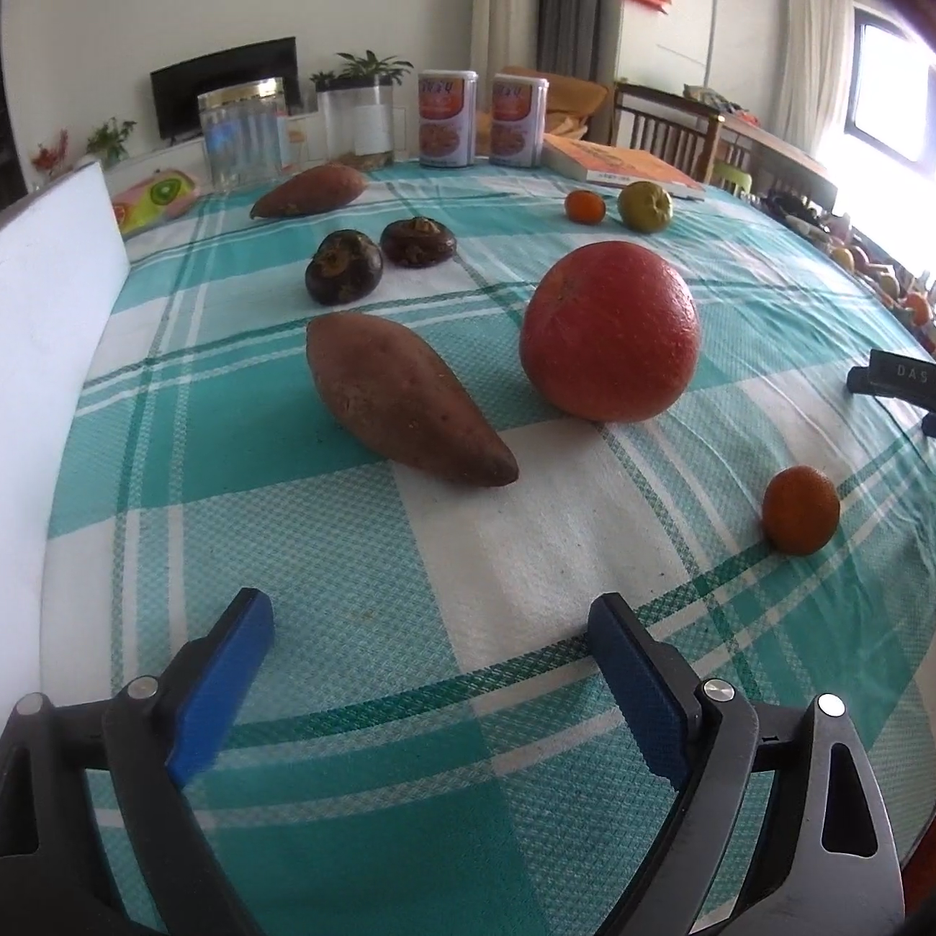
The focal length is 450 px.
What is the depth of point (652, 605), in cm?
11.5
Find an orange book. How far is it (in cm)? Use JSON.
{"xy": [619, 164], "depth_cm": 40.6}
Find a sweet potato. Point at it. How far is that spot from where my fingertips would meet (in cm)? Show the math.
Where the fingertips would meet: pixel (425, 591), depth ≈ 13.1 cm
Sweet potato: pixel (403, 397), depth ≈ 12.8 cm
Ahead = object depth - fingertip depth = 12.8 - 13.1 = -0.3 cm
Right of the fingertips ≈ -0.7 cm
Down from the fingertips ≈ -5.8 cm
Distance = √(ahead² + right² + down²) = √((-0.3)² + (-0.7)² + (-5.8)²) = 5.8 cm
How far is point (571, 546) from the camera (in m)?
0.13
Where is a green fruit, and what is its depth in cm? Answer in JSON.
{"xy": [645, 205], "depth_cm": 28.2}
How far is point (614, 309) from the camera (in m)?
0.12
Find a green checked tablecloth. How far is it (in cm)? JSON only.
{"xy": [360, 546], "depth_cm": 12.9}
